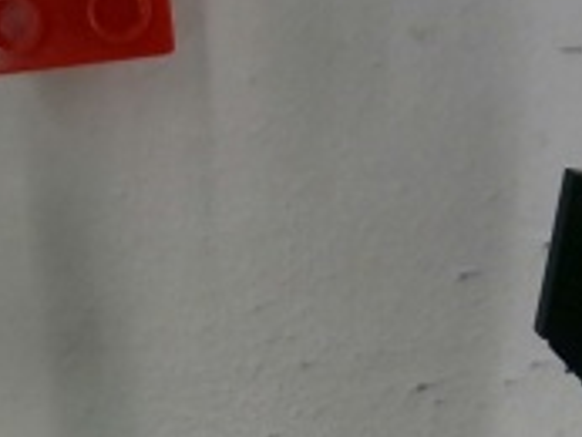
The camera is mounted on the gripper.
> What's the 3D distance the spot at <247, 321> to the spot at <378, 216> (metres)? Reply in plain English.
In the real scene, the spot at <247, 321> and the spot at <378, 216> are separated by 0.037 m, point to point.
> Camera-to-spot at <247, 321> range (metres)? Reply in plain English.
In camera coordinates, the spot at <247, 321> has a depth of 0.167 m.
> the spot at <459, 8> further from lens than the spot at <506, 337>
Nope
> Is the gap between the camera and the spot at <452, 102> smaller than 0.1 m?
Nope
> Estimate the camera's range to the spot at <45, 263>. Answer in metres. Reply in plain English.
The z-distance from the camera to the spot at <45, 263> is 0.152 m.
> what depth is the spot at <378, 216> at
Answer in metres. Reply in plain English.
The camera sees the spot at <378, 216> at a depth of 0.167 m.
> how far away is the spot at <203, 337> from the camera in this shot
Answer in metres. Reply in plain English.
Relative to the camera, the spot at <203, 337> sits at a depth of 0.165 m.
